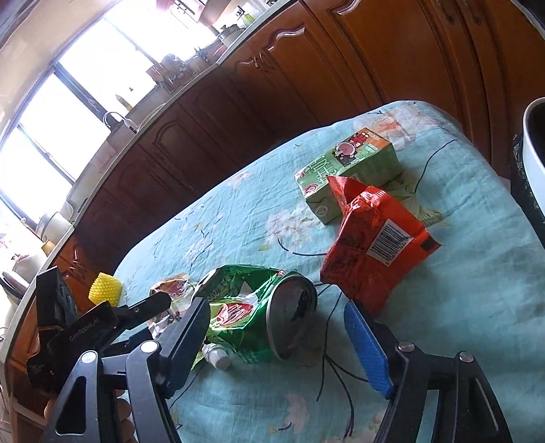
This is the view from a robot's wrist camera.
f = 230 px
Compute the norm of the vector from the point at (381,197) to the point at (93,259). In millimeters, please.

around 1478 mm

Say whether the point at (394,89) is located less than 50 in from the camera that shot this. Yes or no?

yes

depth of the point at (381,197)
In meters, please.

around 0.097 m

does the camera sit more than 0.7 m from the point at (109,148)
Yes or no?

yes

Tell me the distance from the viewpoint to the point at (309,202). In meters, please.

around 0.174 m

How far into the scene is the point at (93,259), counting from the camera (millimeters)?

around 1041 mm

